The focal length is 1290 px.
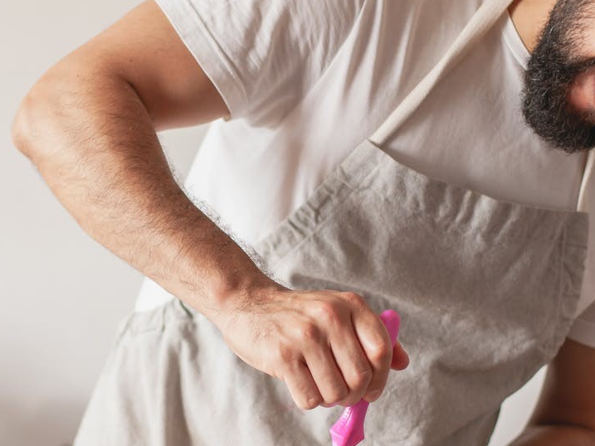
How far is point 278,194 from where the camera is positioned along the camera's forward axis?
4.64 ft

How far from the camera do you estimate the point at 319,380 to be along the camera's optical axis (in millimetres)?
1023

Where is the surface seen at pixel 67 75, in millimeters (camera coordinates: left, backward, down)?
(222, -1251, -143)

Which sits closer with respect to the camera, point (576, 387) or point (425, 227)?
point (425, 227)

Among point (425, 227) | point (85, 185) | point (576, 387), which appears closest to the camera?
point (85, 185)

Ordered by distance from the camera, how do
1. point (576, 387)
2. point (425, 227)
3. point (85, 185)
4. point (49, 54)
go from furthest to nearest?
point (49, 54)
point (576, 387)
point (425, 227)
point (85, 185)

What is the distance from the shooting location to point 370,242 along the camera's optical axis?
4.60 ft

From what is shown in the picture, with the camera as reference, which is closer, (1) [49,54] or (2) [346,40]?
(2) [346,40]

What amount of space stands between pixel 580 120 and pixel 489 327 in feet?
0.83

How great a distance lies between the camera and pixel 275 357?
103 centimetres

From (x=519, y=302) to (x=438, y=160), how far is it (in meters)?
0.19

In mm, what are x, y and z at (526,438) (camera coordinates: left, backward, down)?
(-291, -1638, 274)

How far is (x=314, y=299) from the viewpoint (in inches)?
40.9

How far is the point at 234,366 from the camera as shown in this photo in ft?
4.54

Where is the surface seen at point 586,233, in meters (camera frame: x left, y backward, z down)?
(-0.33, -1.48, 0.01)

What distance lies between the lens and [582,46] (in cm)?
133

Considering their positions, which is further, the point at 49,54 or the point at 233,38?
the point at 49,54

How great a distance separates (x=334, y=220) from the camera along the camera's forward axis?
1.39 m

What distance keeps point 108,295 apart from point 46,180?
1.25 m

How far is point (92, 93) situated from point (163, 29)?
4.7 inches

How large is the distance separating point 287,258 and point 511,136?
0.95ft

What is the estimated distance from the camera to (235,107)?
1.34 m

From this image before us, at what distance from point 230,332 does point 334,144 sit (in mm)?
377
